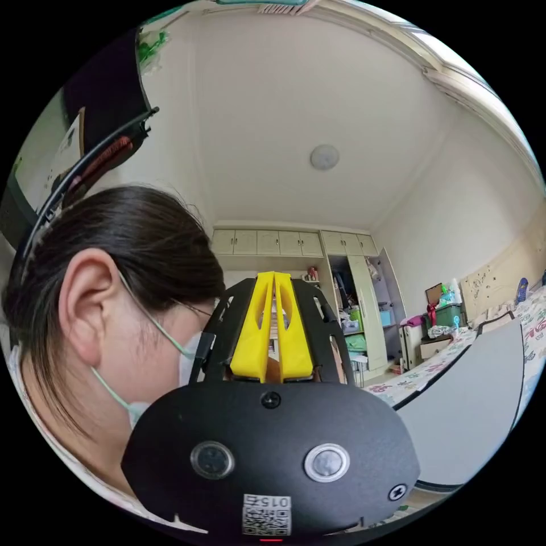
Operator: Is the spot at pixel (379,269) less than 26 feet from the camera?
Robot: Yes.
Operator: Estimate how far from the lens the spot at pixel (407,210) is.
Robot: 9.6 feet.
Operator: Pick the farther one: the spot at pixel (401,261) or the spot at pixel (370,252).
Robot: The spot at pixel (370,252).
